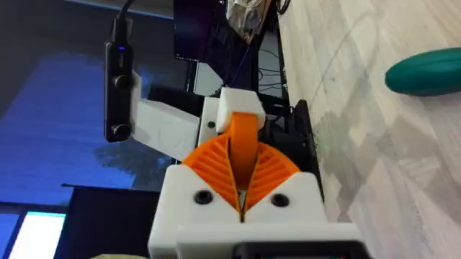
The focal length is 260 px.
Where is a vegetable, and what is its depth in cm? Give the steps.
Position in the image: (425, 70)
Endpoints: (421, 53), (426, 96)
Apparent size = √((426 - 421)² + (96 - 53)²) = 43 px
True size ≈ 3.6 cm
Distance = focal length · true size / apparent size = 260 · 3.6 / 43 = 21.8 cm
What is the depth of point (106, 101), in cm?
31.2
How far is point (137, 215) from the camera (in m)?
1.72
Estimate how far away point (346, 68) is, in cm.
37.3
